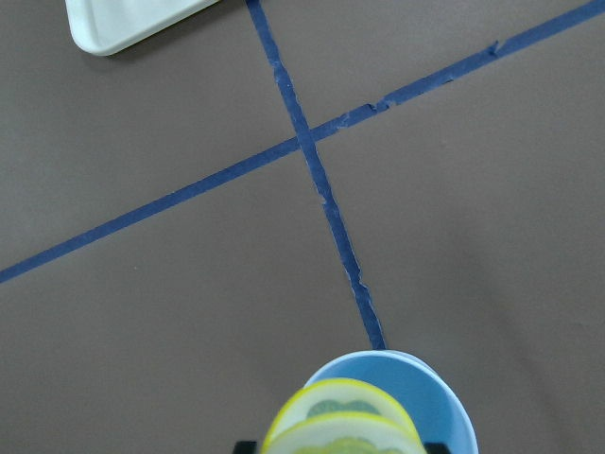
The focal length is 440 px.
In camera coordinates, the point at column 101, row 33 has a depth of 0.364 metres.
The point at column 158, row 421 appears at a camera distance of 0.301 metres.
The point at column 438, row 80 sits 0.279 metres from the camera.
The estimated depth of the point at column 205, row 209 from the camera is 0.313 metres.
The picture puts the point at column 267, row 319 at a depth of 0.289 metres.
